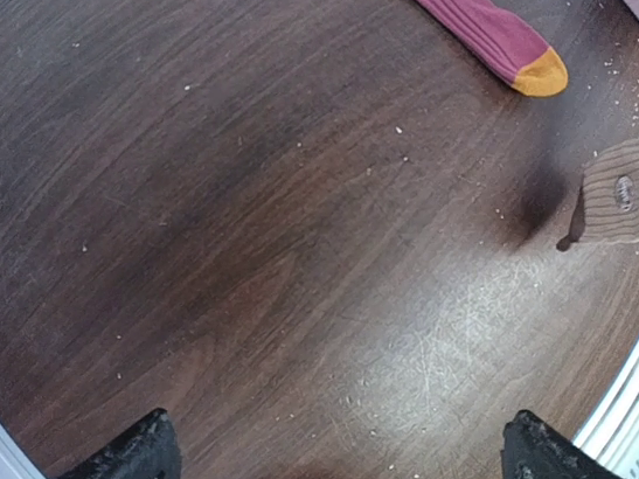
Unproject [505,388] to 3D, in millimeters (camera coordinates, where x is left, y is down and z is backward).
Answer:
(-136, 110, -254)

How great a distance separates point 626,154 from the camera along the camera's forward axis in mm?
185

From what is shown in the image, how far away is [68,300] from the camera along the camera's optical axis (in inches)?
8.85

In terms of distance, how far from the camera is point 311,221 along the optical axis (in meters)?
0.251

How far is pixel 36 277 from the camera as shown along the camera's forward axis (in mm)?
223

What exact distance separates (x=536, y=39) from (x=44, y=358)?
1.508ft

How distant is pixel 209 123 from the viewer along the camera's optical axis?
0.823 ft

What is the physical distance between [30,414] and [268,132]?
0.864 feet

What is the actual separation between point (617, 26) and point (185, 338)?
0.544 metres

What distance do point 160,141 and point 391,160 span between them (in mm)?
158

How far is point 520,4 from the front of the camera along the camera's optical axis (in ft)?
0.991

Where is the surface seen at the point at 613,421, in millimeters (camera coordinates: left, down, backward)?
(-266, 168, -262)

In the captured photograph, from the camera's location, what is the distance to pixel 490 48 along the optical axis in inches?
10.91

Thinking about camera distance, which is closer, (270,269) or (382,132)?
(270,269)

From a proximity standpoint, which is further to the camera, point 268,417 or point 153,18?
point 153,18

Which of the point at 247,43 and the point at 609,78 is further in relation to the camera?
the point at 609,78

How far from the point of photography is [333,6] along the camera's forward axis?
27.4cm
